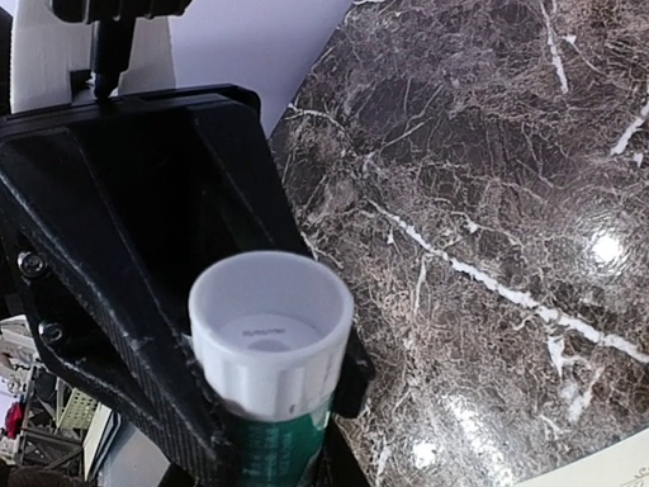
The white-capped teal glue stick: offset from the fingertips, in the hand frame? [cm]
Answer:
right by 0.1, up by 4.6 and back by 1.0
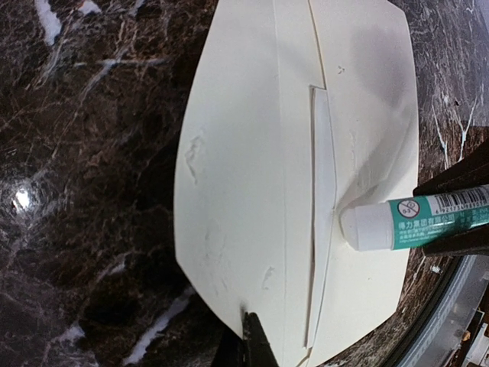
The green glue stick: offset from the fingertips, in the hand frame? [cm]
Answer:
right by 6.6, up by 3.4 and forward by 1.7
